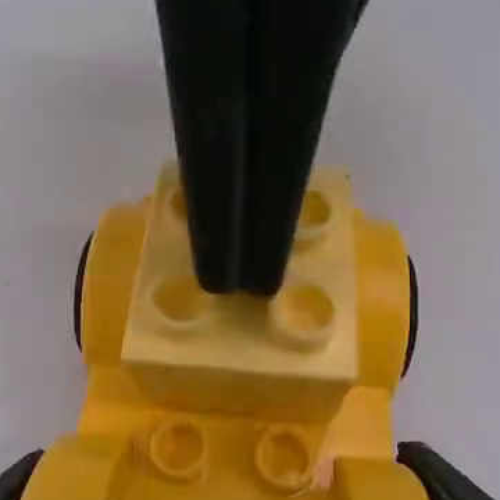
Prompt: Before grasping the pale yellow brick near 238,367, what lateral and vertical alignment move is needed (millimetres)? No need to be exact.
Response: 2mm right; 30mm up

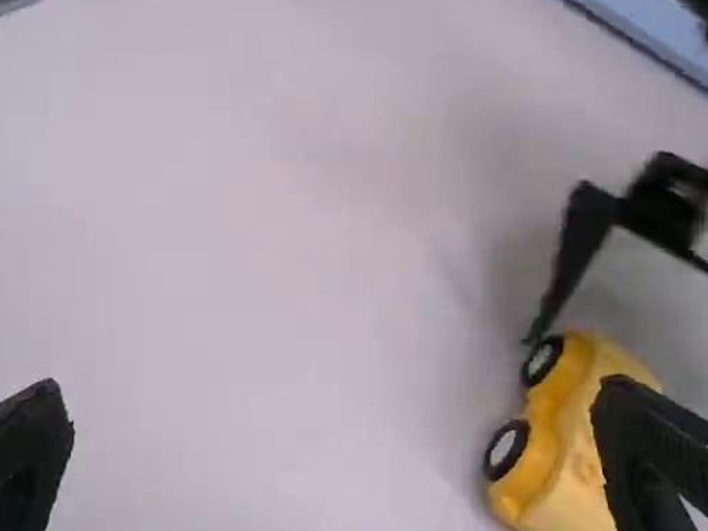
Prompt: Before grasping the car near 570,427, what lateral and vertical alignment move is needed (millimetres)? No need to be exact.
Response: 95mm right; 100mm down

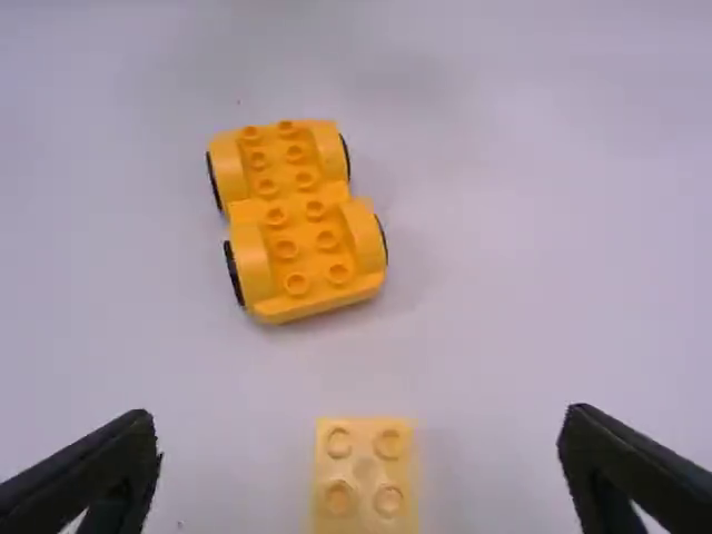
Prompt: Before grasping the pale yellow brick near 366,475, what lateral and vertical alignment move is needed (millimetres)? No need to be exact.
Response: 2mm right; 44mm down

